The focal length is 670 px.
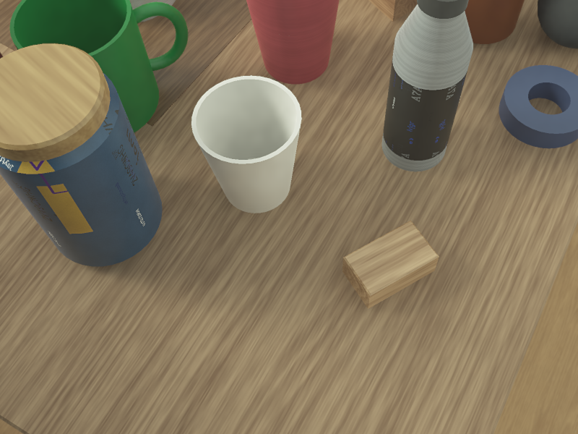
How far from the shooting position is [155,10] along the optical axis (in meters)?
0.498

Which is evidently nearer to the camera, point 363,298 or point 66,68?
point 66,68

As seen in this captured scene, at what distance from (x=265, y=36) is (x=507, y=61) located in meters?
0.208

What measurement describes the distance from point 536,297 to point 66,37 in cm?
41.2

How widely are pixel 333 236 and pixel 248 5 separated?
0.607 ft

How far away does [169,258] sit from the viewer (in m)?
0.484

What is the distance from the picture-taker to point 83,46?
0.556 metres

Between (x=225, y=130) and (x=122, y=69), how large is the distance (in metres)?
0.088

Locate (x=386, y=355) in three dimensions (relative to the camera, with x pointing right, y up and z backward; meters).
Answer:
(0.064, -0.092, -0.441)

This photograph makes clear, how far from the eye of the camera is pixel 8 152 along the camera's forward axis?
362mm

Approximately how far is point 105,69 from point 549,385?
111.9 cm

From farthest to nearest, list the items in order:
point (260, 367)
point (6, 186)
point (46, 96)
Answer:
1. point (6, 186)
2. point (260, 367)
3. point (46, 96)

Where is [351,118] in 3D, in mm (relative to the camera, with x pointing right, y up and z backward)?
(51, 79, -539)

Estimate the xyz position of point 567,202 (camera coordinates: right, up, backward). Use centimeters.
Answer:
(20.6, 1.1, -49.2)

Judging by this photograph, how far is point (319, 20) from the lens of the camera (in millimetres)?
495

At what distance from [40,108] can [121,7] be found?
173 mm

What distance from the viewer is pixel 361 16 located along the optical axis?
1.953 ft

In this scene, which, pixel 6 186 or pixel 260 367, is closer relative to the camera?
pixel 260 367

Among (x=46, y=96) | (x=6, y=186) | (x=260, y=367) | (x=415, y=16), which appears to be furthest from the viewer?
(x=6, y=186)

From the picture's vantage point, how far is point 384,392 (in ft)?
1.408

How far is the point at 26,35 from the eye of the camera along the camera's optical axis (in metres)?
0.498

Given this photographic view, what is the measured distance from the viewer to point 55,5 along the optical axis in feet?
1.681
